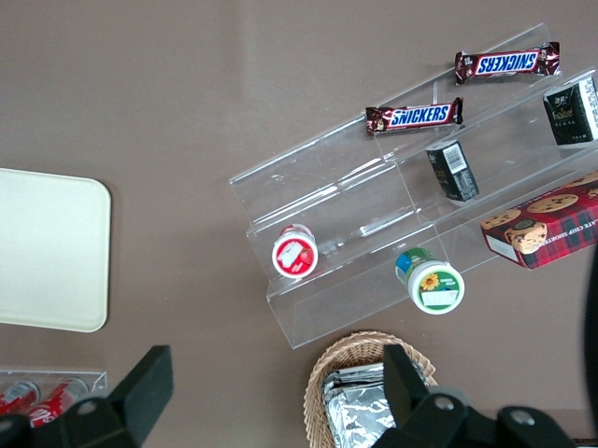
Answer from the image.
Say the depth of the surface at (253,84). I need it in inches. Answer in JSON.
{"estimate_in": 21.4}
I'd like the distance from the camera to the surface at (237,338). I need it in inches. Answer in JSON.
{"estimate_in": 24.2}
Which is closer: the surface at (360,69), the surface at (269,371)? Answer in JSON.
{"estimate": "surface at (360,69)"}
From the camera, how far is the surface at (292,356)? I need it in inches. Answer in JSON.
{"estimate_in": 24.3}
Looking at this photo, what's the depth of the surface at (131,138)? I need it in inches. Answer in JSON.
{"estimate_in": 22.1}
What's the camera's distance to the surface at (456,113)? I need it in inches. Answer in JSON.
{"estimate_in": 19.3}
